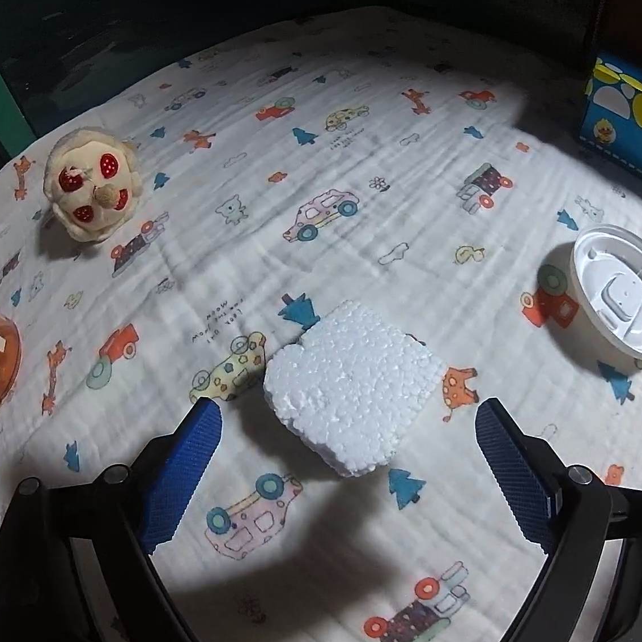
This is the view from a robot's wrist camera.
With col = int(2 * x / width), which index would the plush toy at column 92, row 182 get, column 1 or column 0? column 0
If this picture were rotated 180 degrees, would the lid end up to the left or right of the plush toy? left
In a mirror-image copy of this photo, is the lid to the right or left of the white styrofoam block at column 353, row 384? left
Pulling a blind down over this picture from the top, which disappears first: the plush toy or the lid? the plush toy
